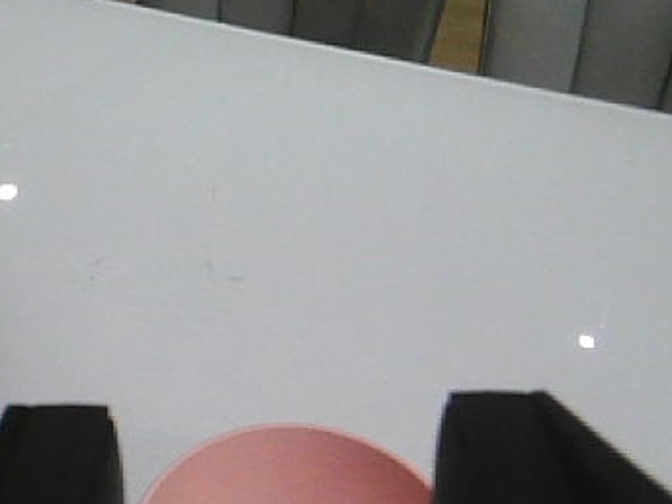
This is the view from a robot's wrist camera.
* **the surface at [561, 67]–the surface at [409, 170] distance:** 613 millimeters
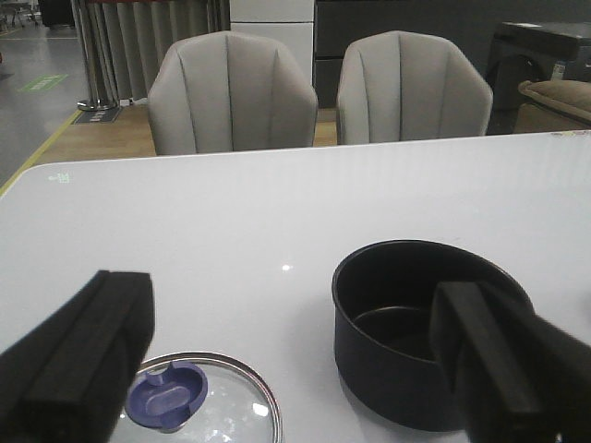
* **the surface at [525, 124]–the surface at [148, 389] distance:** 1876 millimeters
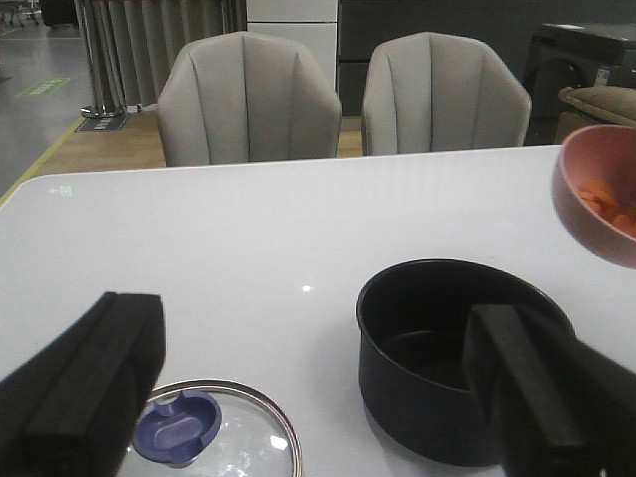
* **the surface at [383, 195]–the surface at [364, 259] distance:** 200 millimeters
